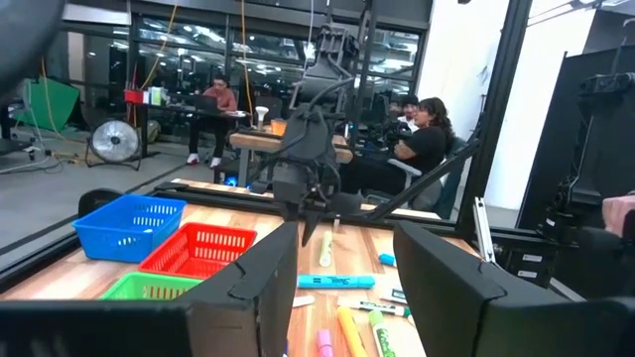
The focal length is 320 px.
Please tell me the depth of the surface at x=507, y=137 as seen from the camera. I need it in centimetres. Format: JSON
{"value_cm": 357.8}

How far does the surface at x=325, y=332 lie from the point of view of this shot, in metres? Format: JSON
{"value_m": 0.372}

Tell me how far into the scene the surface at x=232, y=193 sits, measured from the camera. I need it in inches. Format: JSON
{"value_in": 31.9}

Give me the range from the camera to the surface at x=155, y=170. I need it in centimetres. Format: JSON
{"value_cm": 385.0}

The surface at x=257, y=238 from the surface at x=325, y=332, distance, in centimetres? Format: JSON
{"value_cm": 28.9}

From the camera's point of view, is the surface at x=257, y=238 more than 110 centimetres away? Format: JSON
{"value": false}

